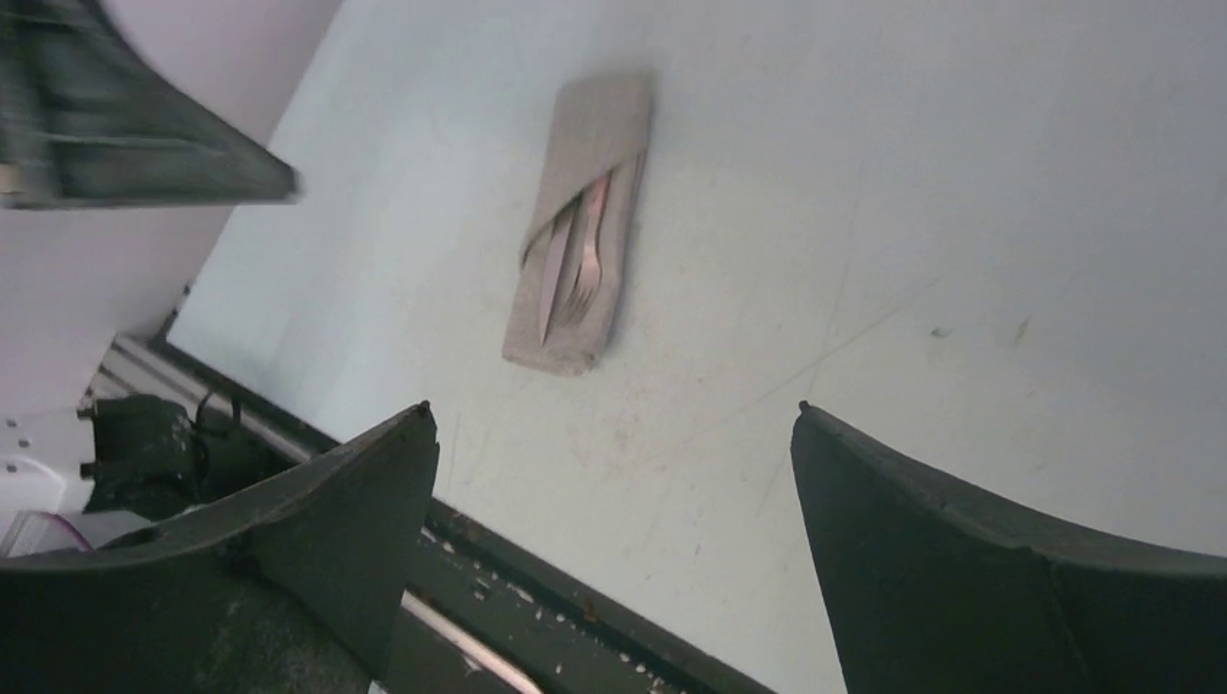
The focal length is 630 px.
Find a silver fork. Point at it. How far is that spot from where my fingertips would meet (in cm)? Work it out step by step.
Where the fingertips would meet: at (612, 418), depth ≈ 14.9 cm
Silver fork: at (585, 288), depth ≈ 49.0 cm
Forward = object depth - fingertip depth = 49.0 - 14.9 = 34.1 cm
Right of the fingertips ≈ -2.5 cm
Down from the fingertips ≈ -6.3 cm
Total distance = √(forward² + right² + down²) = √(34.1² + (-2.5)² + (-6.3)²) = 34.8 cm
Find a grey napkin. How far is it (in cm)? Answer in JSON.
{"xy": [602, 104], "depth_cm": 55.9}
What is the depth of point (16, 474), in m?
0.412
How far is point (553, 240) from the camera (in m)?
0.518
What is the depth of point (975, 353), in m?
0.395
